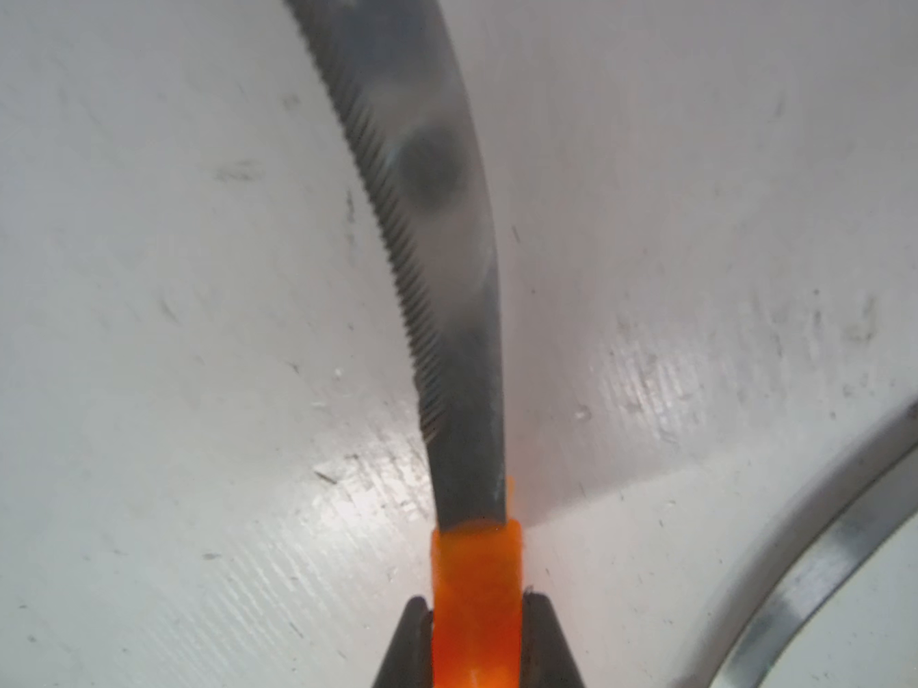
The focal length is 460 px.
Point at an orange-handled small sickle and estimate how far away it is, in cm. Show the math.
Pixel: (476, 550)
Edge pixels: (432, 634), (520, 634)
Size in pixels = 520 - 432 = 88 px
Physical size ~ 1.5 cm
Depth = focal length * physical size / size in pixels = 460 * 1.5 / 88 = 7.8 cm
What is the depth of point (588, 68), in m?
0.069
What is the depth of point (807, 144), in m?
0.072
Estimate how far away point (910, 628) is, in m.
0.109
